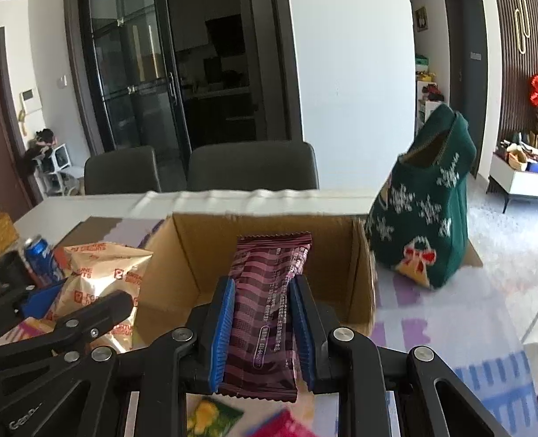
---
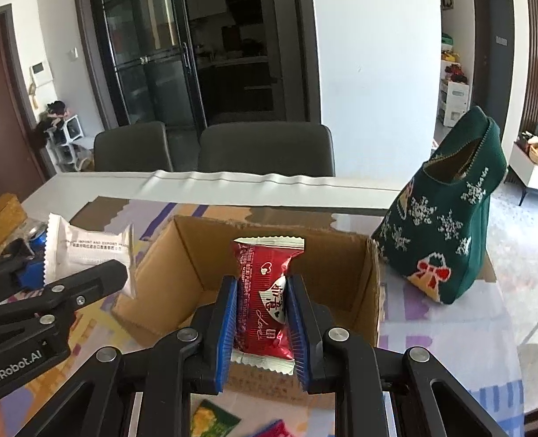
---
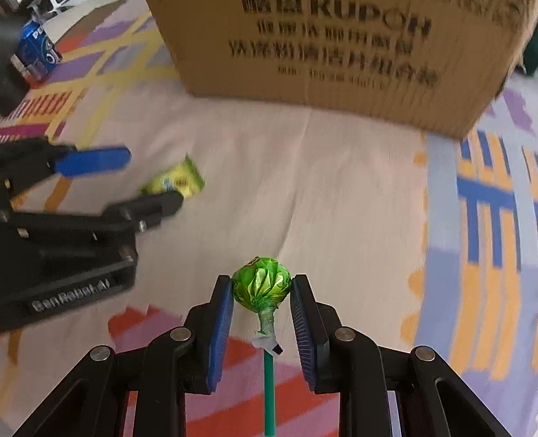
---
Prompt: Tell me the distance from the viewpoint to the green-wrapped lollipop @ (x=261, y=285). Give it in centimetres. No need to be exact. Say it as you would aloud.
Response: Eleven centimetres

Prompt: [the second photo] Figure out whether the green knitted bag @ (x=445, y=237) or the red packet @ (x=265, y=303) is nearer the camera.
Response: The red packet

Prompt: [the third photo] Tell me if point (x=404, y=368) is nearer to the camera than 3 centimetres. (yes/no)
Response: No

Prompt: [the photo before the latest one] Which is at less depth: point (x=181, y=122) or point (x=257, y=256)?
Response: Point (x=257, y=256)

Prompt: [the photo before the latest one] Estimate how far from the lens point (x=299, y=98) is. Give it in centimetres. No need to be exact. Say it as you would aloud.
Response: One hundred forty-three centimetres

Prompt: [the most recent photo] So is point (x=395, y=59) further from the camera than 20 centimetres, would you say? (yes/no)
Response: No

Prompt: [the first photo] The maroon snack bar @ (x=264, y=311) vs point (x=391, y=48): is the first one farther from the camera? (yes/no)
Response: No

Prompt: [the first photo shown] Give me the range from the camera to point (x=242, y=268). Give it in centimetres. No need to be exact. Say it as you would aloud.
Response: Thirteen centimetres

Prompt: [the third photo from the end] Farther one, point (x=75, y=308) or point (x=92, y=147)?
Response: Point (x=92, y=147)

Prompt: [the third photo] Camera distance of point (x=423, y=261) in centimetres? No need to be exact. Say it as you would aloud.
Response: Fourteen centimetres

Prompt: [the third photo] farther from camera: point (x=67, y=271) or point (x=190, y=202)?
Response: Point (x=190, y=202)

